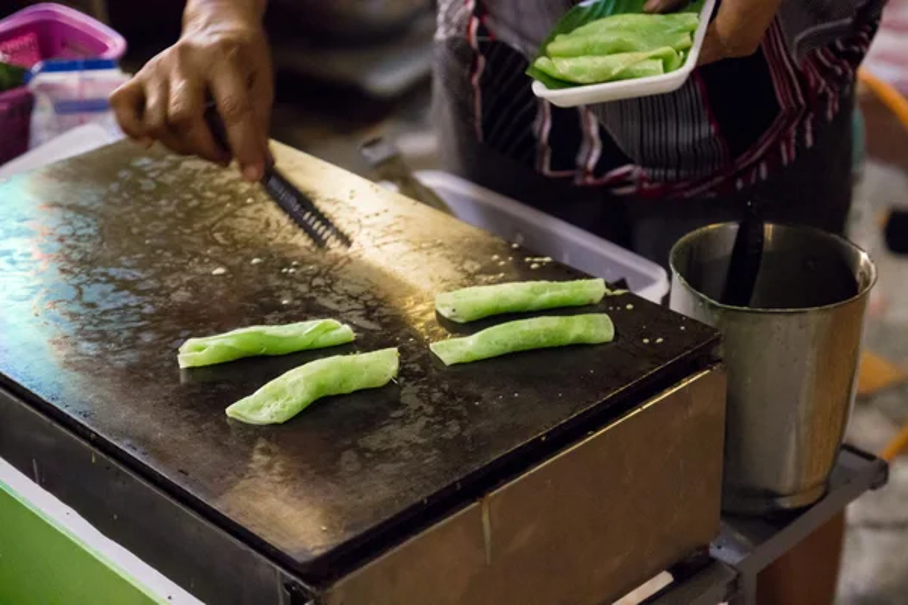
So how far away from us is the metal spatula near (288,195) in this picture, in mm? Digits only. 1119
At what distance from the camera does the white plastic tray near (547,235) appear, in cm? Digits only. 125.7
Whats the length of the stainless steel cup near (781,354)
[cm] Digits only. 16.9
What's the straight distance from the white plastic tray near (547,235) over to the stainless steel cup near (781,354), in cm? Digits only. 31.5
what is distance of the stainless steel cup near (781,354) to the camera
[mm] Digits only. 977
